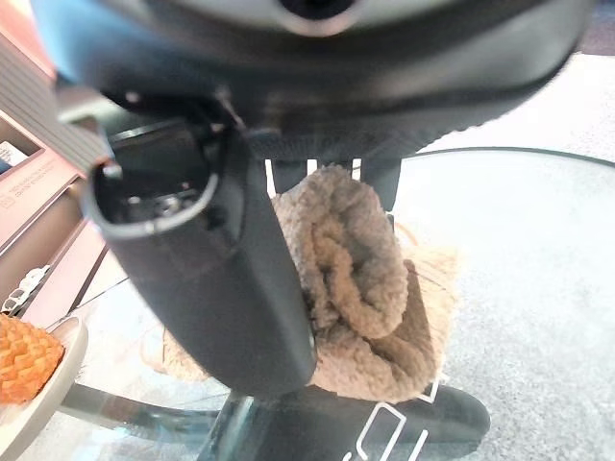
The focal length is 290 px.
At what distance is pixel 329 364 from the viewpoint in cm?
8.4

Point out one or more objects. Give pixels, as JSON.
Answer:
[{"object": "cloth", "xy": [357, 289]}]

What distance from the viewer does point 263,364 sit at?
0.08m

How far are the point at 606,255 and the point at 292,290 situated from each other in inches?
5.75

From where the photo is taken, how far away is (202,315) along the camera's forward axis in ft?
0.21

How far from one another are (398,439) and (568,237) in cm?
12.8

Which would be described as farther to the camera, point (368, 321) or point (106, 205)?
point (368, 321)

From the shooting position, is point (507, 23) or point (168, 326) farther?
point (168, 326)

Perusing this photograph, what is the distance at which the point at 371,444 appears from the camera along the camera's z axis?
0.13 metres

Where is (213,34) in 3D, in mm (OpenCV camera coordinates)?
(-13, -29, 40)

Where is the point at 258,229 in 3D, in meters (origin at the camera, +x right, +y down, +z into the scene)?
(-0.010, -0.003, 0.059)

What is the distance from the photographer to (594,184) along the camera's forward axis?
0.18m

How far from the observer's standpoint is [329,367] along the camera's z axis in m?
0.08

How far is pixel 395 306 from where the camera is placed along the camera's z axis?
78mm

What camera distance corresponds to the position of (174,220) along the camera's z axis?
49mm

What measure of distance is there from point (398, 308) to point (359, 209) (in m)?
0.03

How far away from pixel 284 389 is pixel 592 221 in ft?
0.58

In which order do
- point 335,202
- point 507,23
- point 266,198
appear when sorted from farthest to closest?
point 335,202
point 266,198
point 507,23
